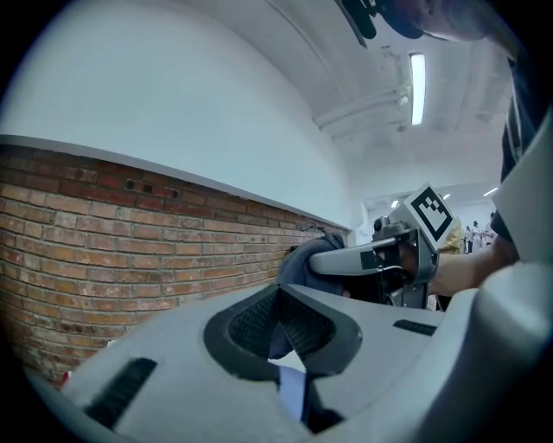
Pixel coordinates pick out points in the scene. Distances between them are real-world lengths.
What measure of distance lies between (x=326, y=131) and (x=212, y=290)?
2602mm

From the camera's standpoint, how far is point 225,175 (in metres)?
0.530

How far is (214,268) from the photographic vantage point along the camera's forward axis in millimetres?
589

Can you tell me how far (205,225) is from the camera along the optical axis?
1.898 feet

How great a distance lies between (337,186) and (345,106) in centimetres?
115.0

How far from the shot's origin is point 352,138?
2187 mm

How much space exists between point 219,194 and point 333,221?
1.402 meters

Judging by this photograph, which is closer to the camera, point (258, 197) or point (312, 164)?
point (258, 197)

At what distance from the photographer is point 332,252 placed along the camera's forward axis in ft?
0.455

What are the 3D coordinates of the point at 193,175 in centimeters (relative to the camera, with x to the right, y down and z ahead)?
(-31.3, -17.3, 43.7)

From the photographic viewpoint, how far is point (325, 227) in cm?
168.2

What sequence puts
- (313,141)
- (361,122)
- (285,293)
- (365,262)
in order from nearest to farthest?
1. (285,293)
2. (365,262)
3. (313,141)
4. (361,122)

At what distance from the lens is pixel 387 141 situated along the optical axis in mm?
2057

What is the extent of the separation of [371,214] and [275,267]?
5413mm

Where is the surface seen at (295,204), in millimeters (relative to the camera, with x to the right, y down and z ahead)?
(143, -113, 931)

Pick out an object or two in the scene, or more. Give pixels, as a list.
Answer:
- ceiling strip light (418,77)

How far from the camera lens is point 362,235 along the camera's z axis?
119.43 inches

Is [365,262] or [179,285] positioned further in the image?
[179,285]
